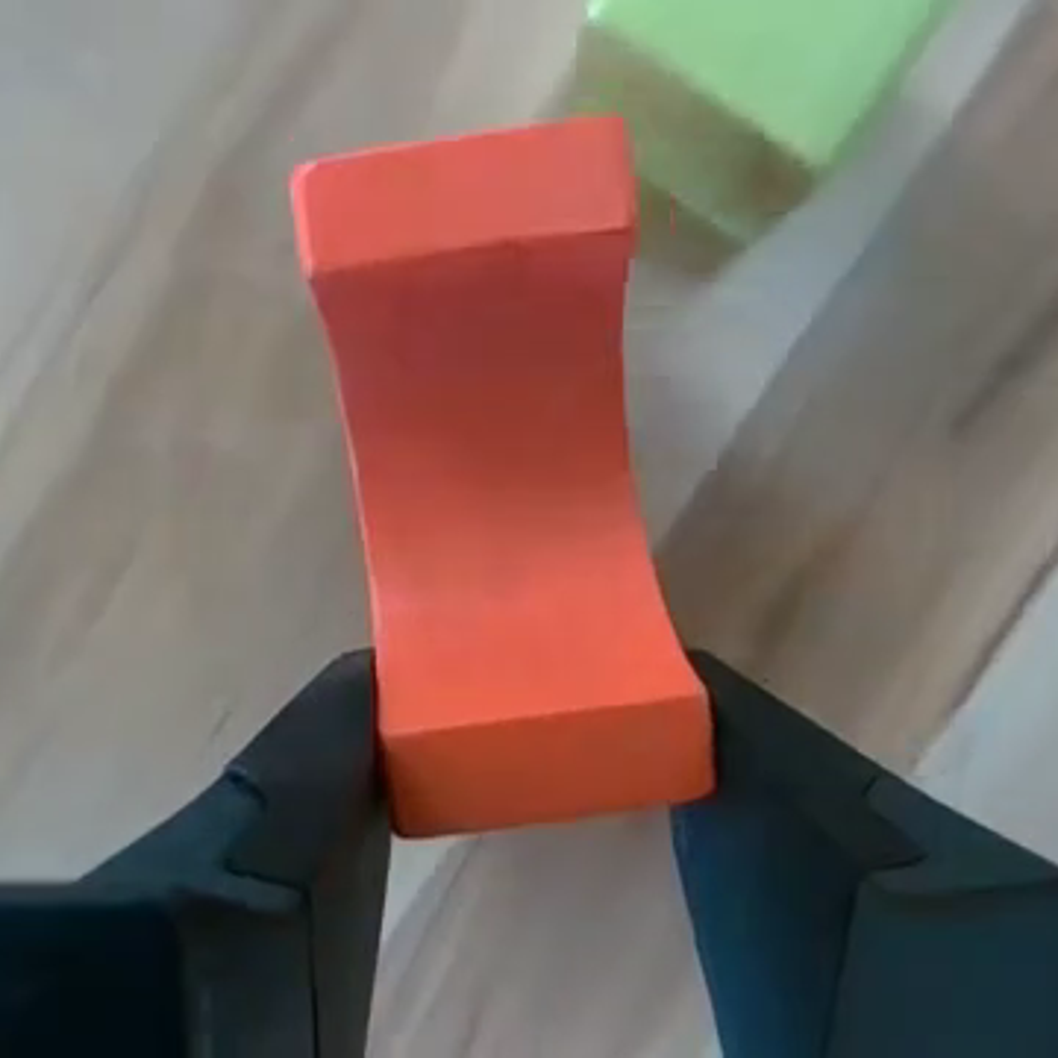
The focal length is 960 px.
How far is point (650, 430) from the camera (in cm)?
12.4
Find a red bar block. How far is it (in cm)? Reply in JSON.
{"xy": [465, 233], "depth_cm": 8.3}
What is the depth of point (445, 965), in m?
0.129
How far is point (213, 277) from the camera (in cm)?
12.7
